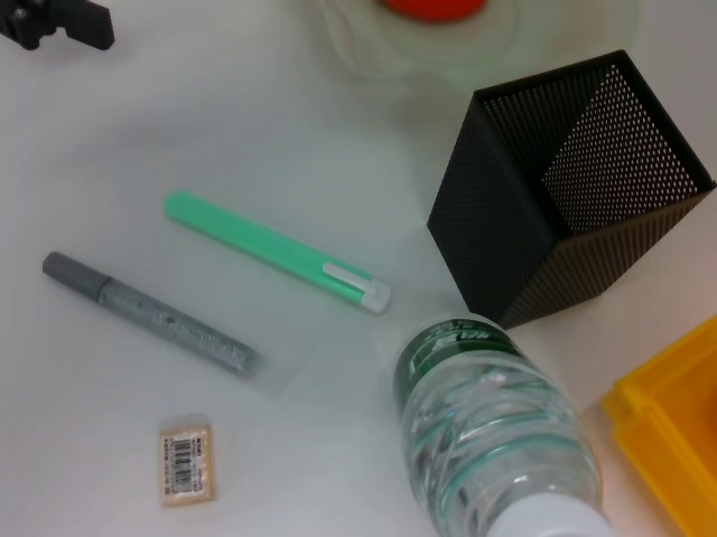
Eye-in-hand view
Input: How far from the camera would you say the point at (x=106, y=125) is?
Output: Maybe 37.9 centimetres.
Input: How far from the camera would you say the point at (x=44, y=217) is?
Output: Maybe 35.1 centimetres.
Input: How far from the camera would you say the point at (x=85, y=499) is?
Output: Maybe 29.7 centimetres.
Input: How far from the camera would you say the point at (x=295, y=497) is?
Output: Maybe 30.4 centimetres.
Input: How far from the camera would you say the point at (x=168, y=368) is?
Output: Maybe 32.4 centimetres.
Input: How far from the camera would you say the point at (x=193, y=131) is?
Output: Maybe 38.1 centimetres.
